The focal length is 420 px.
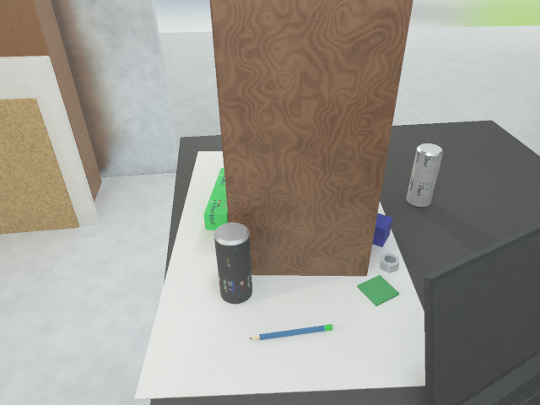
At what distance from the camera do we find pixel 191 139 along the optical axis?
1187 mm

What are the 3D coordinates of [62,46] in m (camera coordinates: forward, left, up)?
(1.830, 0.873, 0.657)

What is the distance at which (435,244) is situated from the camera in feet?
2.657

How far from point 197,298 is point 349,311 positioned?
250mm

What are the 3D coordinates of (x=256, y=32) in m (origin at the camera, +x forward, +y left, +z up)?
(0.513, 0.017, 0.206)

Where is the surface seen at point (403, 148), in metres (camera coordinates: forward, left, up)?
(1.139, -0.366, 0.149)

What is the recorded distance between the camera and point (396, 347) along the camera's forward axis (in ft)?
2.030

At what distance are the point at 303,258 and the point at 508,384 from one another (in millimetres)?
347

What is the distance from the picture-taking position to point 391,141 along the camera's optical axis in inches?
46.17

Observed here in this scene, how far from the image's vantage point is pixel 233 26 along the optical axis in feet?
1.673

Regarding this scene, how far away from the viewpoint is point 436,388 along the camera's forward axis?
0.498 meters

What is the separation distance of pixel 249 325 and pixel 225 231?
0.153 meters

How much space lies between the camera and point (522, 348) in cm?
56.6

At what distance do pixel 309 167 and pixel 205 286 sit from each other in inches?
11.00

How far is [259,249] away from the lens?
0.712 m

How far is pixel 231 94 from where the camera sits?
558 millimetres
